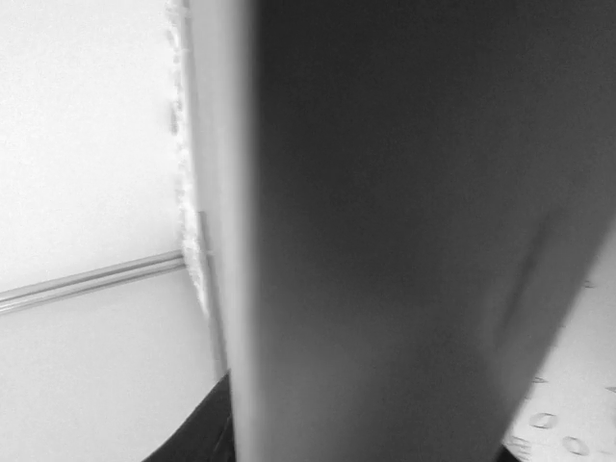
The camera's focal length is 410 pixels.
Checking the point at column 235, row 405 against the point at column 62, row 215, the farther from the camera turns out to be the point at column 62, row 215.
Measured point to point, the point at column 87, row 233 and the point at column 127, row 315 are 6.6 in apart.
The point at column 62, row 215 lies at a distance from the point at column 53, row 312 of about 8.1 in.
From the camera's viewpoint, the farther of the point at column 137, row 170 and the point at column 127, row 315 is the point at column 127, row 315.
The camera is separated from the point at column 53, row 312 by 29.0 in.
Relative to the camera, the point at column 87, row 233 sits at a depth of 27.8 in.
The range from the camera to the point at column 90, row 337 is 28.4 in.
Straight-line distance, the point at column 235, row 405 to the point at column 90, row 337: 30.4 in.
